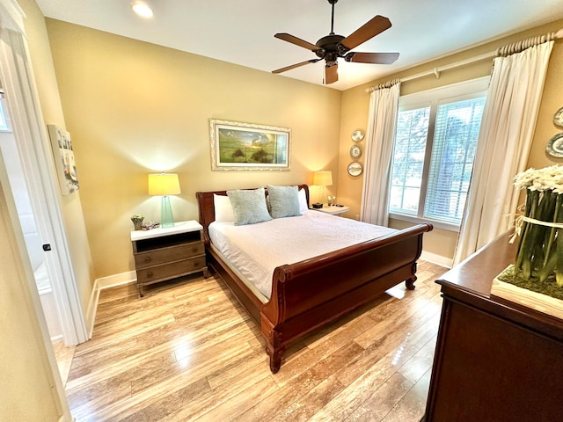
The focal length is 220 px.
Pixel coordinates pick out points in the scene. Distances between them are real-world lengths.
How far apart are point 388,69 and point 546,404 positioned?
12.6ft

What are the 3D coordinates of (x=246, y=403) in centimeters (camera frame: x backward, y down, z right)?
(-142, 122, -22)

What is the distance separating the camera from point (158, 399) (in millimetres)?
1436

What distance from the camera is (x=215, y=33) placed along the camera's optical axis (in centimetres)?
243

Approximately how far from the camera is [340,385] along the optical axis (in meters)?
1.54

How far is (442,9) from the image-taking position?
203 cm

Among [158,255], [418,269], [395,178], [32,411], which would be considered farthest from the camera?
[395,178]

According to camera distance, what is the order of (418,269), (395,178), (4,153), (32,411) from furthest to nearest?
(395,178) → (418,269) → (4,153) → (32,411)

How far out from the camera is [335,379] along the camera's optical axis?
1580 millimetres

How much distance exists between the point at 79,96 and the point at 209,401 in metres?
3.05

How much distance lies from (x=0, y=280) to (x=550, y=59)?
438 centimetres

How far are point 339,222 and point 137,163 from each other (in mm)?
2611

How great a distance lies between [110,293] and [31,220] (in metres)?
1.06

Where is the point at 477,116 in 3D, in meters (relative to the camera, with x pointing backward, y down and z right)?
(-2.81, -1.18, 2.45)

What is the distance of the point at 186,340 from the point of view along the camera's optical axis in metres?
1.91

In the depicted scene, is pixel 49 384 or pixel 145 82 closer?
pixel 49 384

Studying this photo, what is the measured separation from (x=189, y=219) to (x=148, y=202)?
55 centimetres

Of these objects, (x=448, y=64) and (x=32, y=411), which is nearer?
(x=32, y=411)

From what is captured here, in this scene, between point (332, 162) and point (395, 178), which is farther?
point (332, 162)

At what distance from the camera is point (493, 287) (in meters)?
0.87

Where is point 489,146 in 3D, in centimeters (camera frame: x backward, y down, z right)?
(-263, -76, 244)

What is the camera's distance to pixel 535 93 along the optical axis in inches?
90.8

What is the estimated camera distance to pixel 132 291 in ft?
8.63
